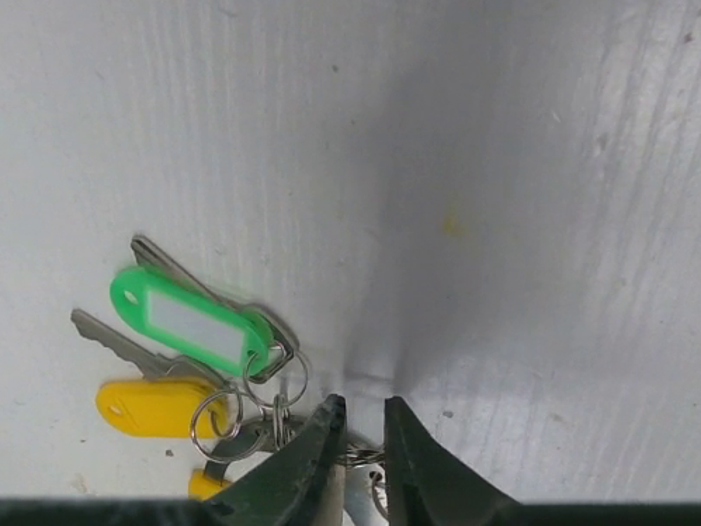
Input: Suppose a hand presses on the camera-view left side of the green-tagged key at 179,318 and shoves it sideways; will the green-tagged key at 179,318 go toward the gripper or away from the gripper?
Output: Toward the gripper.
Input: If the camera panned left, would the green-tagged key at 179,318's distance from the centre of the view grow?
Output: No.
Input: In standard image coordinates, is the x value of the yellow-tagged key at 138,407 less than half the image width?
Output: Yes.
